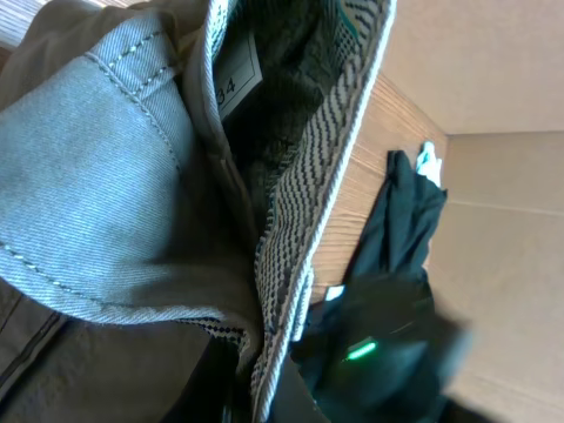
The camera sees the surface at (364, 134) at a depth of 662 millimetres.
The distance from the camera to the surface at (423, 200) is 811 millimetres.
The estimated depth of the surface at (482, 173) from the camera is 955 millimetres.
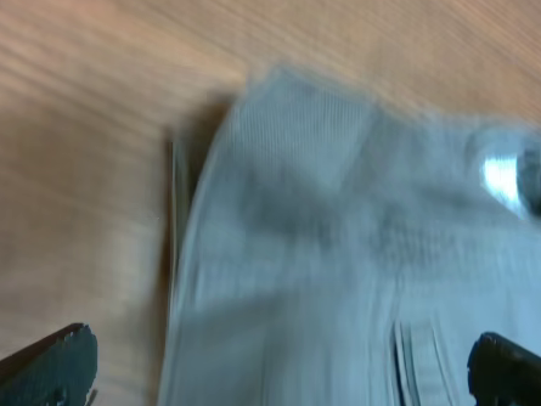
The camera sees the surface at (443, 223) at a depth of 196 millimetres.
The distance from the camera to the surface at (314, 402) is 169 millimetres.
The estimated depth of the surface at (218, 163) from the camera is 162 millimetres.
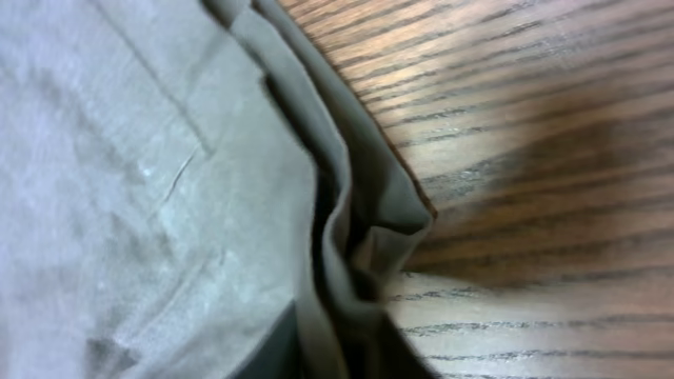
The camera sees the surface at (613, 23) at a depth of 75 millimetres.
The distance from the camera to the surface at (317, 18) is 103 millimetres.
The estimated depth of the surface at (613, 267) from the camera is 84 millimetres.
